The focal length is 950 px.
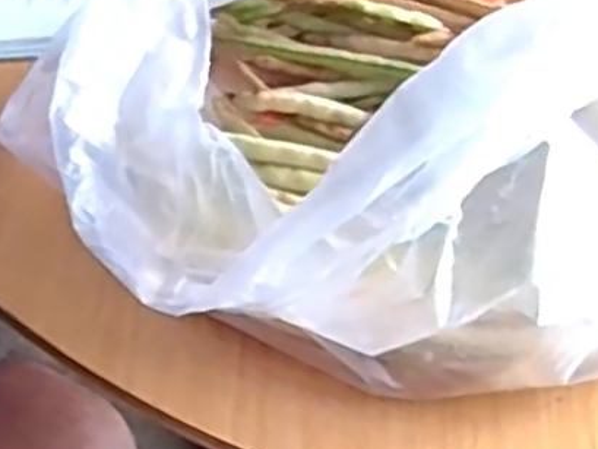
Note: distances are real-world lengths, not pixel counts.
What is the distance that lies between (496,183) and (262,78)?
15.2 centimetres

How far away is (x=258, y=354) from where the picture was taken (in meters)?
0.361

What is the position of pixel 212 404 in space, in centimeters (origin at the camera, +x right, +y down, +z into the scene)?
(-3.2, 6.6, 34.8)

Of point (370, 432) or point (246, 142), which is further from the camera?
point (246, 142)

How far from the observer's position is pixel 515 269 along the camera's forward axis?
302 millimetres

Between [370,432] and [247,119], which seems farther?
[247,119]

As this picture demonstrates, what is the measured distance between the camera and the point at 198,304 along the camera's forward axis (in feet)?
0.963

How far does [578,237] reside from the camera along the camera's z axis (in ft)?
1.033

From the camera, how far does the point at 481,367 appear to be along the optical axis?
1.074ft

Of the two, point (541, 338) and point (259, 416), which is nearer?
point (541, 338)

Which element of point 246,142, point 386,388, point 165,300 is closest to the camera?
point 165,300

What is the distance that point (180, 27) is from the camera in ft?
1.228

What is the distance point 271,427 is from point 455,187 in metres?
0.115

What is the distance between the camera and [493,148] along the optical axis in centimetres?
29.0

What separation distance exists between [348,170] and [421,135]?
0.94 inches

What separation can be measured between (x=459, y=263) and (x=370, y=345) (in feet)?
0.132

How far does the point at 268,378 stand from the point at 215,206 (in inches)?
2.74

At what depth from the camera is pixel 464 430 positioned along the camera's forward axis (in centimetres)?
34.4

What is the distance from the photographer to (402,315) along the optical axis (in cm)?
30.4

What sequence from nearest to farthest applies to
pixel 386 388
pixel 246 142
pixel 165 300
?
pixel 165 300 → pixel 386 388 → pixel 246 142

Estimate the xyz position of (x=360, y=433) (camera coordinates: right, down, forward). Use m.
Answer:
(0.022, 0.076, 0.343)

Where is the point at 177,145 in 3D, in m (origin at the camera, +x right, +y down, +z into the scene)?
(-0.042, -0.028, 0.335)
